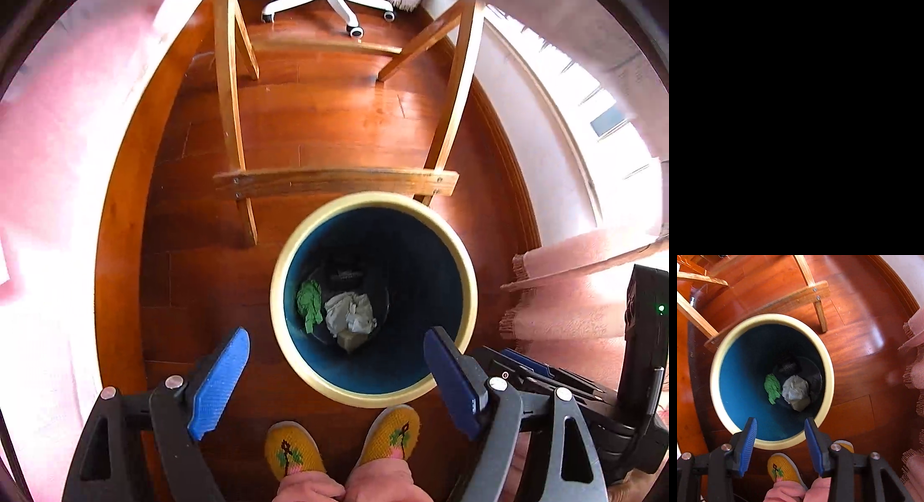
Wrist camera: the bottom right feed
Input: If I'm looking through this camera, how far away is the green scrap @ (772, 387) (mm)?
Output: 427 millimetres
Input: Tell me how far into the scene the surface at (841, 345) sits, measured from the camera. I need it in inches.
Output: 17.1 inches
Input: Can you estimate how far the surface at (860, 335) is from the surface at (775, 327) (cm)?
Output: 31.1 centimetres
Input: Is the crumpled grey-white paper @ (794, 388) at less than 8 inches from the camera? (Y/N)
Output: N
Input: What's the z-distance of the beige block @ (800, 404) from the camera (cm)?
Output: 40.4 centimetres
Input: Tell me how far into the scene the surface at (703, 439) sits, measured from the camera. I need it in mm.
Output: 374 millimetres
